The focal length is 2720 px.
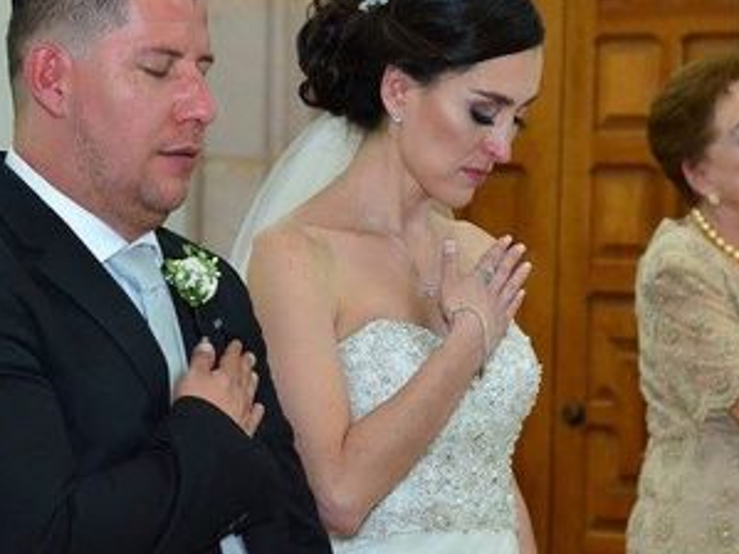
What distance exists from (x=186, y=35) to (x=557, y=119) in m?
4.59

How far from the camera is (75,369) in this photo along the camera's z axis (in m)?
2.78

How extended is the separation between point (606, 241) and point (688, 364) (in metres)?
2.38

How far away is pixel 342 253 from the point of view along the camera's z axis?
372 cm

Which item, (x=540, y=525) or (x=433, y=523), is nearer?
(x=433, y=523)

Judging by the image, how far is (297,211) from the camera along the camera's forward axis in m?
3.78

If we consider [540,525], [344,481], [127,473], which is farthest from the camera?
[540,525]

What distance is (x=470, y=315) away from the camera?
3563 millimetres

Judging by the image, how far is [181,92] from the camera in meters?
2.83

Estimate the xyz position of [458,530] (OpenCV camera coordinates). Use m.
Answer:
(0.12, 0.35, 3.77)

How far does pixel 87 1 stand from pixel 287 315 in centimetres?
80

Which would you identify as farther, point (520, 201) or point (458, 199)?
point (520, 201)

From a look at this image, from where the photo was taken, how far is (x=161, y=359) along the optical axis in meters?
2.86

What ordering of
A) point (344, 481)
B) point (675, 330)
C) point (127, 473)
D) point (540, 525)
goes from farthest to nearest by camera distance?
point (540, 525) > point (675, 330) > point (344, 481) > point (127, 473)

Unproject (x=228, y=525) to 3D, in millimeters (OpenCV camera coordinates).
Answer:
(-142, 250, 2732)

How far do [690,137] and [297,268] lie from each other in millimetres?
1631

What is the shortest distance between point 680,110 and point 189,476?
257 cm

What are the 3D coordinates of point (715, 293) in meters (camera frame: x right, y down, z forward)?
(0.64, 0.03, 4.99)

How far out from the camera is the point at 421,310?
379cm

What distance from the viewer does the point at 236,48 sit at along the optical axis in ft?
24.9

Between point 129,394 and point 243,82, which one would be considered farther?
point 243,82

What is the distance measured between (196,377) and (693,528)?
246 centimetres

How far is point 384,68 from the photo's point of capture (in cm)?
375
